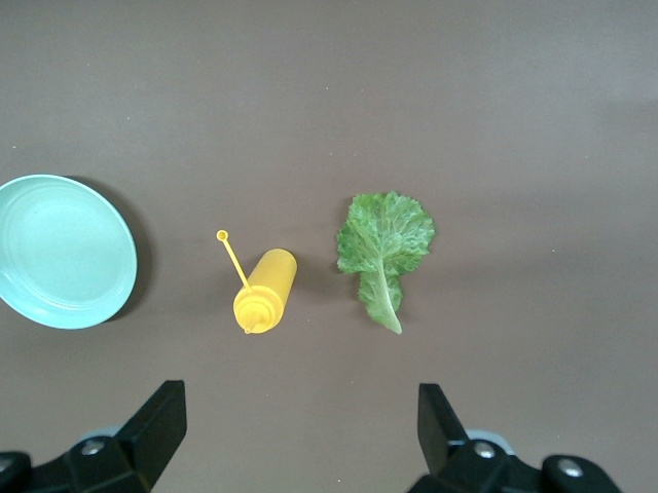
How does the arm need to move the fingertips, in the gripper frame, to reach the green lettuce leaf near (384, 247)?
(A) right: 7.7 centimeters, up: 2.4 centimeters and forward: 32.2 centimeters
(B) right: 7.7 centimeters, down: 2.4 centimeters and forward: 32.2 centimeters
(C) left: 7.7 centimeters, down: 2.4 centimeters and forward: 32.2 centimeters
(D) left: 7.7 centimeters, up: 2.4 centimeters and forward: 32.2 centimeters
(A) right: 7.7 centimeters, up: 2.4 centimeters and forward: 32.2 centimeters
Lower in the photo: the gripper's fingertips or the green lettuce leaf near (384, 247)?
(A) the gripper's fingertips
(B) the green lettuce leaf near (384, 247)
(A) the gripper's fingertips
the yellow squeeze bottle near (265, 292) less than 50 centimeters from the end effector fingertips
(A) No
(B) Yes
(B) Yes
